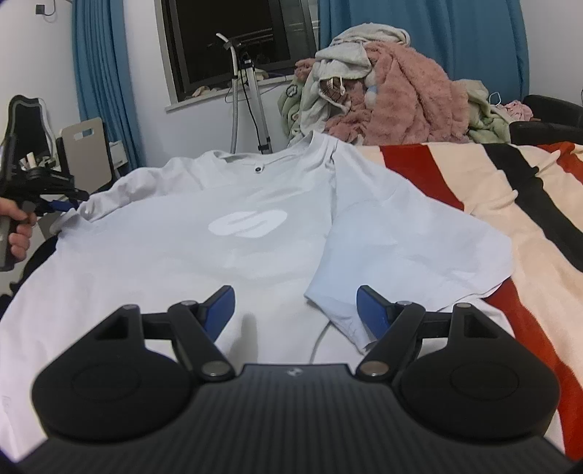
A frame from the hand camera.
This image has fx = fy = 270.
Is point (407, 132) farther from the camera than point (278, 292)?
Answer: Yes.
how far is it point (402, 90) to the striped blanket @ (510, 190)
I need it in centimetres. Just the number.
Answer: 67.3
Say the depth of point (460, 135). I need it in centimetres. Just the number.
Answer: 89.0
